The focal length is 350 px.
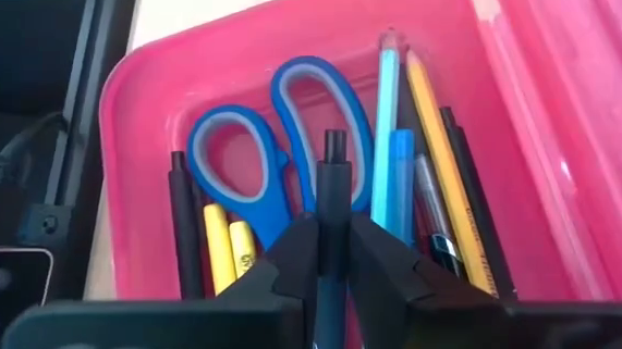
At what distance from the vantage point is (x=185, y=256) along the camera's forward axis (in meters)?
0.132

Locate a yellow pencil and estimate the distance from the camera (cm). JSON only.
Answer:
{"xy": [447, 162], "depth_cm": 12.3}

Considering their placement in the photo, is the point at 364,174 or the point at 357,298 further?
the point at 364,174

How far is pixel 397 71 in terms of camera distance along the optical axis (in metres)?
0.131

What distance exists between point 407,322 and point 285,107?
91 mm

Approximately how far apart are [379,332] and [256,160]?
0.085 m

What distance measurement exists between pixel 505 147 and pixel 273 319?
12.3 cm

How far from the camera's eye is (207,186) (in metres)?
0.136

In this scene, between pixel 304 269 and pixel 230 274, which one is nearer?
pixel 304 269

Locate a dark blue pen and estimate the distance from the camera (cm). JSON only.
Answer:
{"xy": [331, 196], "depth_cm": 9.6}

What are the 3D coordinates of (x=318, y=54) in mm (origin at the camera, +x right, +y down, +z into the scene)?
(3, -48, 143)

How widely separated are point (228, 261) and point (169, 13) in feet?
0.410

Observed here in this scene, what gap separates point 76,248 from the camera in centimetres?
15.9

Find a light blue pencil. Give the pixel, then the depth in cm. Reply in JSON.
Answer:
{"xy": [386, 120], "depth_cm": 12.5}

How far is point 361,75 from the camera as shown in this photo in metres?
0.142

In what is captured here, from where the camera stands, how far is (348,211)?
0.098 meters

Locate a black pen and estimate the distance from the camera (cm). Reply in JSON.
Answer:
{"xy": [182, 233], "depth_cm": 13.3}

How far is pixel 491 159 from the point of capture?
131mm

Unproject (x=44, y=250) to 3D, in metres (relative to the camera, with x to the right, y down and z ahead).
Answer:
(-0.115, 0.033, 0.148)

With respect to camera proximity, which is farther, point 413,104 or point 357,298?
point 413,104

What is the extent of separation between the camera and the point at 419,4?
0.143 meters
